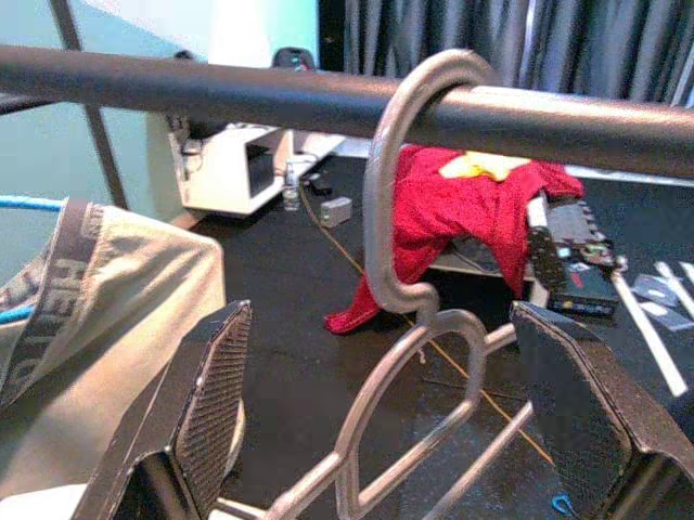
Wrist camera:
The 3D distance between the point at (495, 192) and the rail at (217, 93) comes to 1254 millimeters.
The estimated depth of the rail at (217, 93) from the camera is 137 millimeters.
The camera sees the point at (615, 156) at a depth of 115 millimeters.
In this image, the depth of the point at (163, 399) is roughly 74 millimeters.
